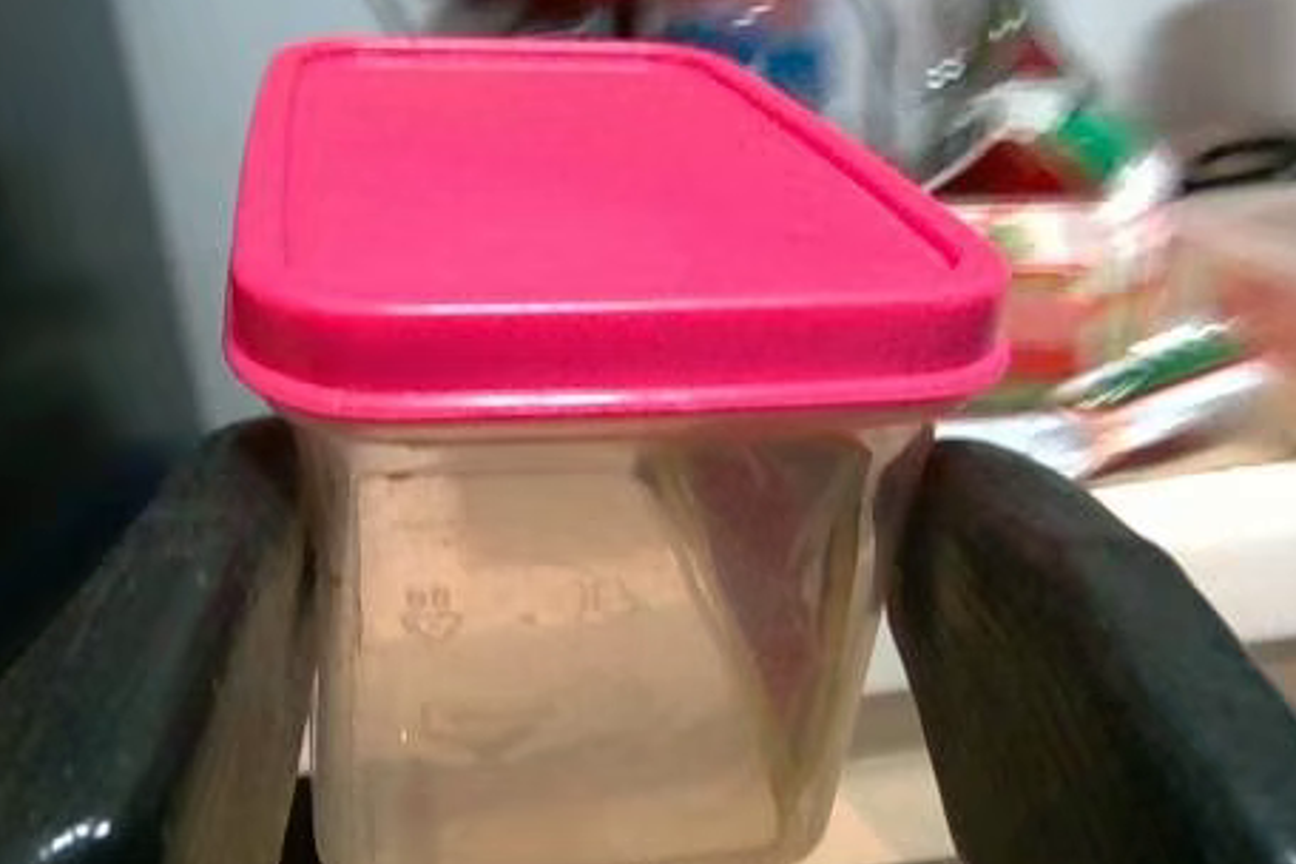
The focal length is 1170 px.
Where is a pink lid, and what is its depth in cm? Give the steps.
Pixel: (507, 228)
Opposite edges: (237, 231), (970, 231)
Size in pixels = 970 - 237 = 733 px
Physical size ≈ 6.1 cm
Depth = focal length × physical size / size in pixels = 1170 × 6.1 / 733 = 9.7 cm
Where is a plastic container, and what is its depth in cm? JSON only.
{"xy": [609, 339], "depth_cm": 8.3}
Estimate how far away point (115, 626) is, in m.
0.07
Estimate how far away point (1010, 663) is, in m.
0.08
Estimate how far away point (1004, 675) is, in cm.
7.9
